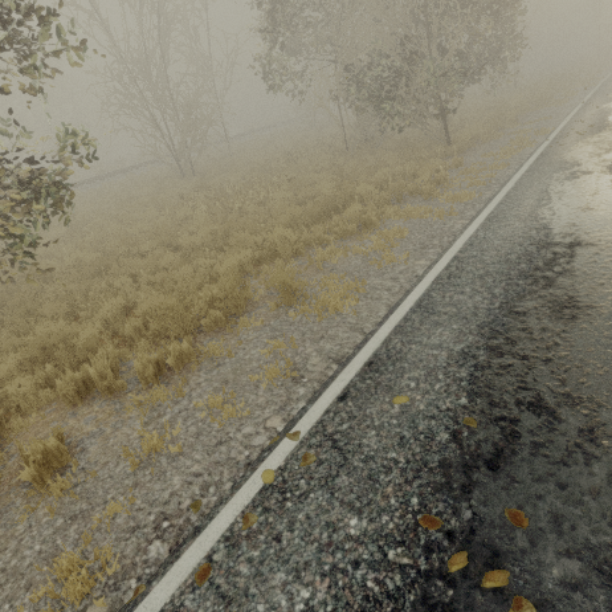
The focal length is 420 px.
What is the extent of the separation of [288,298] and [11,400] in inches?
163

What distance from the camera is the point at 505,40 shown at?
1835 cm

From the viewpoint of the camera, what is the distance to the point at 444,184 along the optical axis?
11210 mm

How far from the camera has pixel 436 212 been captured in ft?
29.9

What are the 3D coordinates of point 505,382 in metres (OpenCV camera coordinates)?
(1.78, 0.66, 4.02)

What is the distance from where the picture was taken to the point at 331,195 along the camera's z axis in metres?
11.7

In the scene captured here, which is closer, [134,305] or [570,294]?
[570,294]

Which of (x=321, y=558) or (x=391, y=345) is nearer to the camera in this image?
(x=321, y=558)

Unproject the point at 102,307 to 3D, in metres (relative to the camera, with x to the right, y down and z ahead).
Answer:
(-3.70, 0.01, 7.50)

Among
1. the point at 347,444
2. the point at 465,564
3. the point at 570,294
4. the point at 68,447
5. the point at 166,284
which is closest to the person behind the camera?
the point at 465,564

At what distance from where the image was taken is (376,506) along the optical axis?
10.5ft

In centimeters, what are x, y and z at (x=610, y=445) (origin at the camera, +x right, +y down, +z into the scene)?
(212, 96, 324)

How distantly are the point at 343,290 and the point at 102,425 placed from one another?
12.7 ft

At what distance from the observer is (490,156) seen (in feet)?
43.0

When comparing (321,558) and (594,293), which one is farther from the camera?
(594,293)

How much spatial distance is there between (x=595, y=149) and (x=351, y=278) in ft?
26.3

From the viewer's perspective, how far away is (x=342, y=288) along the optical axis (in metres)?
6.92

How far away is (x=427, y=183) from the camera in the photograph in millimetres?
11443

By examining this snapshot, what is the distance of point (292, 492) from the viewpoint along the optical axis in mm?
3467

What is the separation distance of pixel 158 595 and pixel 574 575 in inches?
99.2

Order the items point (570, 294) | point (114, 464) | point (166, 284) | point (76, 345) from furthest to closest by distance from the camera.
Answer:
point (166, 284) > point (76, 345) > point (570, 294) > point (114, 464)
